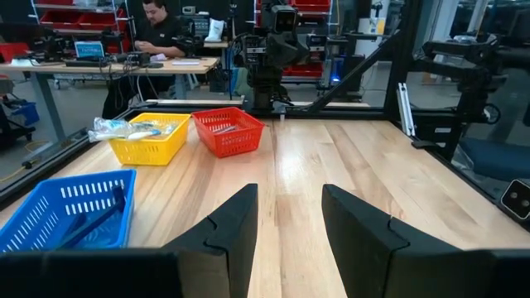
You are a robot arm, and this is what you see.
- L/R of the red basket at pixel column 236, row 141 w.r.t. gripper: left
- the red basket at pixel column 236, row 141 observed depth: 21 inches
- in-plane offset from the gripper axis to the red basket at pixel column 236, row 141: left 3 inches, then down 4 inches
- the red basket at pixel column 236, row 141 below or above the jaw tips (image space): above
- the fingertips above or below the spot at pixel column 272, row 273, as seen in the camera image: above
